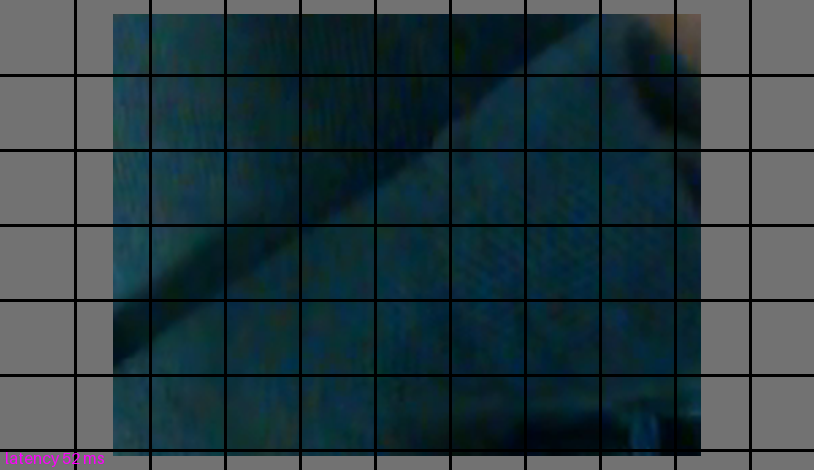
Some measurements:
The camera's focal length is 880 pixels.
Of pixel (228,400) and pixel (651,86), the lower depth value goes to pixel (651,86).
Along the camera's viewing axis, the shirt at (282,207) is 10.0 cm out.
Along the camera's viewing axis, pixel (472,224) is 9.0 cm out.
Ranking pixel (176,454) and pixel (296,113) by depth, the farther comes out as pixel (176,454).
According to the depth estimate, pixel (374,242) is 9.6 cm from the camera.
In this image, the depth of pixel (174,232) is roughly 10.6 cm.
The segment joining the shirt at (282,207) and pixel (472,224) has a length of 2.2 cm.
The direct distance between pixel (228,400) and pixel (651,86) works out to 6.3 cm.
